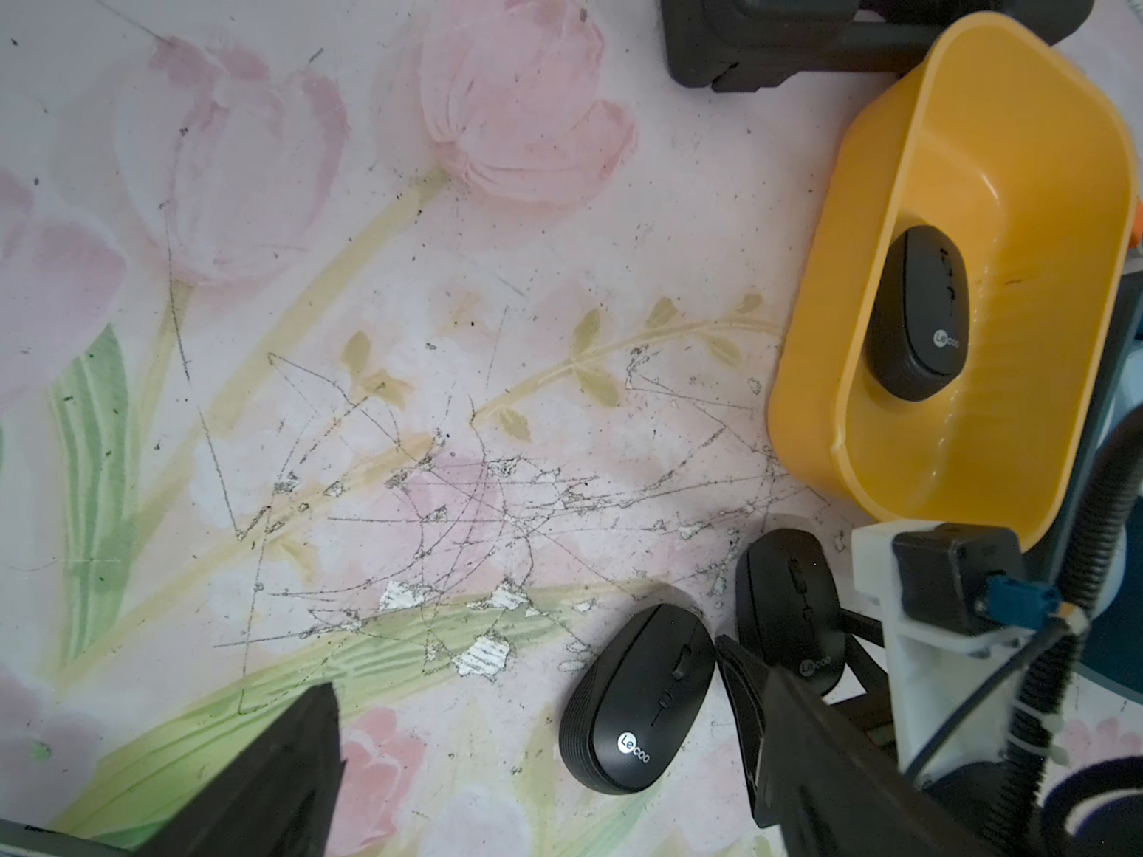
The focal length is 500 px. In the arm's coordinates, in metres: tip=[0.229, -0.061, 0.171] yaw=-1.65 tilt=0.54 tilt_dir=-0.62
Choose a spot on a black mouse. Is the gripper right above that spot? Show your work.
Black mouse: at (632, 708)
Going straight down, the gripper lands at: (463, 538)
Gap right in the picture: about 0.078 m
Gap up in the picture: about -0.079 m
Picture right, in the arm's axes = (cos(yaw), sin(yaw)) = (cos(-1.65), sin(-1.65)) = (-0.079, -0.997)
Picture up, in the arm's axes = (-sin(yaw), cos(yaw)) = (0.997, -0.079)
Move = gap right * picture right + gap up * picture up = 0.078 * (-0.079, -0.997) + (-0.079) * (0.997, -0.079) = (-0.085, -0.072) m
Goal = tip + move = (0.229, -0.061) + (-0.085, -0.072) = (0.144, -0.133) m
Distance to move = sqrt((-0.085)^2 + (-0.072)^2) = 0.111 m
Lined up (within 0.02 m)? 0.111 >= 0.02, so no
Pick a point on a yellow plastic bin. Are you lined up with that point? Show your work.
Yellow plastic bin: at (991, 149)
Going straight down, the gripper lands at: (463, 538)
Gap right in the picture: about 0.322 m
Gap up in the picture: about 0.212 m
Picture right, in the arm's axes = (cos(yaw), sin(yaw)) = (cos(-1.65), sin(-1.65)) = (-0.079, -0.997)
Picture up, in the arm's axes = (-sin(yaw), cos(yaw)) = (0.997, -0.079)
Move = gap right * picture right + gap up * picture up = 0.322 * (-0.079, -0.997) + 0.212 * (0.997, -0.079) = (0.186, -0.338) m
Goal = tip + move = (0.229, -0.061) + (0.186, -0.338) = (0.415, -0.399) m
Distance to move = sqrt(0.186^2 + (-0.338)^2) = 0.386 m
Lined up (within 0.02 m)? 0.386 >= 0.02, so no
